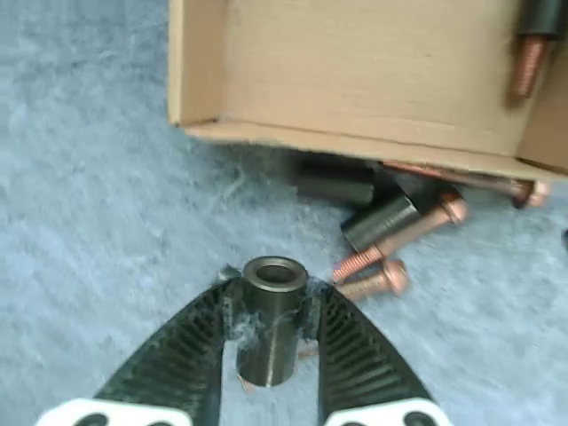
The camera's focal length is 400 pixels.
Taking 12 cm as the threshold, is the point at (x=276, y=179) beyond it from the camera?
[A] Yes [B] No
[A] Yes
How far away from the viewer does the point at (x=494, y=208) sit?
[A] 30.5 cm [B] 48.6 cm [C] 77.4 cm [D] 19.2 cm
[D] 19.2 cm
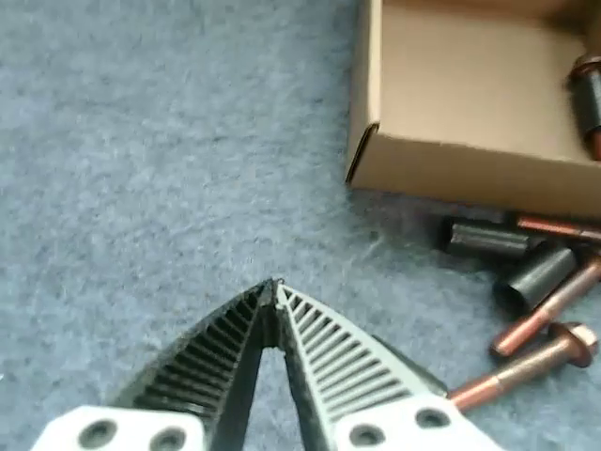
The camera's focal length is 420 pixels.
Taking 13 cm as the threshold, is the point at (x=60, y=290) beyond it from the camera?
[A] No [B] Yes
[B] Yes
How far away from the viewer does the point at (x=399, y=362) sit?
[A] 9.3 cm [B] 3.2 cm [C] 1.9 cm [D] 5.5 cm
[A] 9.3 cm
